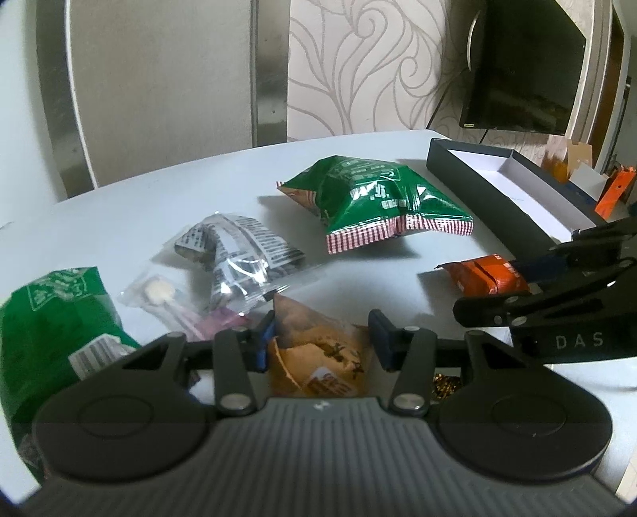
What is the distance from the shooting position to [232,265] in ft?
0.52

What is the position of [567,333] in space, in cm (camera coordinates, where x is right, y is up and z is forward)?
(8.9, -3.2, 7.7)

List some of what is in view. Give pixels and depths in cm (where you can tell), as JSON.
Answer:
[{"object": "clear printed bag", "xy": [235, 254]}, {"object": "tan snack packet", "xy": [318, 358], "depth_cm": 11.1}, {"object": "small clear packet", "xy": [159, 294]}, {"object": "white table", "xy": [159, 198], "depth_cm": 27.2}, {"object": "black screen", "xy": [522, 64], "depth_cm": 57.9}]

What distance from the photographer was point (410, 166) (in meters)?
0.37

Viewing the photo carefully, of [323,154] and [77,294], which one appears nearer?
[77,294]

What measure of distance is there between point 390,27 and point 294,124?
29.3cm

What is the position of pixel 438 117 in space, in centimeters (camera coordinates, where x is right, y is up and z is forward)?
(29.6, 33.3, 67.4)

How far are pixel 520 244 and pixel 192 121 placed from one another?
444 millimetres

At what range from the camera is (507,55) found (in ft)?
1.75

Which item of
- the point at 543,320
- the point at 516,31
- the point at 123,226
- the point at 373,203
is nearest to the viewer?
the point at 543,320

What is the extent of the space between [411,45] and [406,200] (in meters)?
0.55

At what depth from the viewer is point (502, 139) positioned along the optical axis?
86.6cm

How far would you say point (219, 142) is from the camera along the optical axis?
16.65 inches

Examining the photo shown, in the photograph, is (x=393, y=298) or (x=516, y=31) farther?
(x=516, y=31)

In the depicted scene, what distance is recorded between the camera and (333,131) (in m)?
0.57

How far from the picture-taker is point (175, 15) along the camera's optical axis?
0.881 feet

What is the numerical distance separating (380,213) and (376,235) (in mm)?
14

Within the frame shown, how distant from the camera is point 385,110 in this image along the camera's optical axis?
1.954ft
